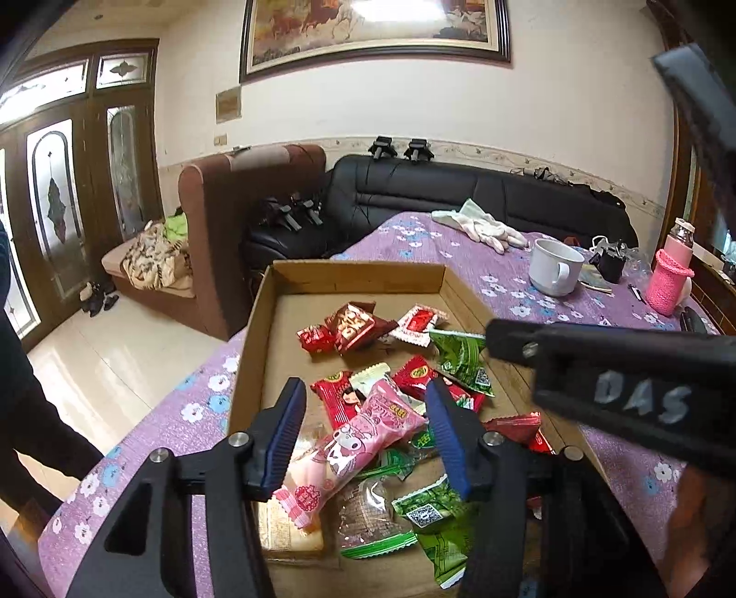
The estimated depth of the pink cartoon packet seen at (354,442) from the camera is 13 cm.
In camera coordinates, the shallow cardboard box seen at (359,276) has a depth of 32 cm.
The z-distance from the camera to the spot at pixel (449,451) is 8 cm.
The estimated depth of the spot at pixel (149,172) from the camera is 208 cm.
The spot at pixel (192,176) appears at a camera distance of 90 cm.
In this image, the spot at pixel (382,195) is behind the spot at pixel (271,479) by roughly 138 cm.
